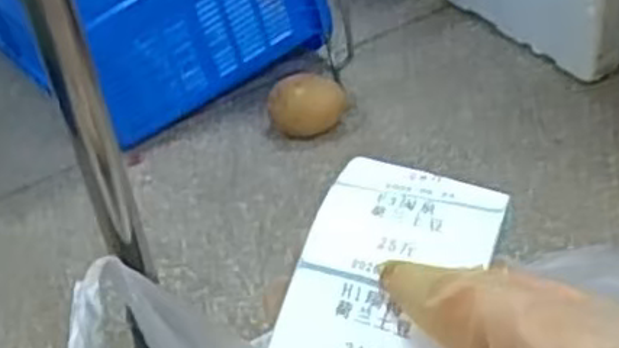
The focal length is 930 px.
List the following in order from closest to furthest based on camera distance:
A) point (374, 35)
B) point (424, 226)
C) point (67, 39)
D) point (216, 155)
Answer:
1. point (424, 226)
2. point (67, 39)
3. point (216, 155)
4. point (374, 35)

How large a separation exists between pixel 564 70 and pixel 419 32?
237 millimetres

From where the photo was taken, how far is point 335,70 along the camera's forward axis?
135.4 centimetres

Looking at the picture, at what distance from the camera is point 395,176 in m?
0.28

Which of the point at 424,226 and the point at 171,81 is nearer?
the point at 424,226

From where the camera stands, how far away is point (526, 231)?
1126 millimetres

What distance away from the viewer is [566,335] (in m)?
0.22

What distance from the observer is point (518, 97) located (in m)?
1.31

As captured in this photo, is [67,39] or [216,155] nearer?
[67,39]

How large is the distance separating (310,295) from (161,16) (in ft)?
3.34

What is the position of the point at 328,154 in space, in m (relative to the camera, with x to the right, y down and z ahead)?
(0.025, -0.026, 1.240)

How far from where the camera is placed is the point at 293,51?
1383 millimetres

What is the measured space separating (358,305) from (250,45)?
3.586ft

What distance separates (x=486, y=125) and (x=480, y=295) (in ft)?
3.49

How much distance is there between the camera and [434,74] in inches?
54.03

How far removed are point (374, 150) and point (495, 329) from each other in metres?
1.01

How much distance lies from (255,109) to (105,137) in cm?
57.0

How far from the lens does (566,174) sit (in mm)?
1188

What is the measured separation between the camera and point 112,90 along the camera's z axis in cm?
124.7

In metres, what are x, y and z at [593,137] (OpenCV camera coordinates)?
(0.376, -0.049, 1.227)

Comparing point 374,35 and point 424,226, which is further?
point 374,35

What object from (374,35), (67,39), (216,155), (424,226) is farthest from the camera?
(374,35)

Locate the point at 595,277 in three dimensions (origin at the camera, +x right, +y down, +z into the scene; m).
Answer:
(0.163, 0.059, 0.526)
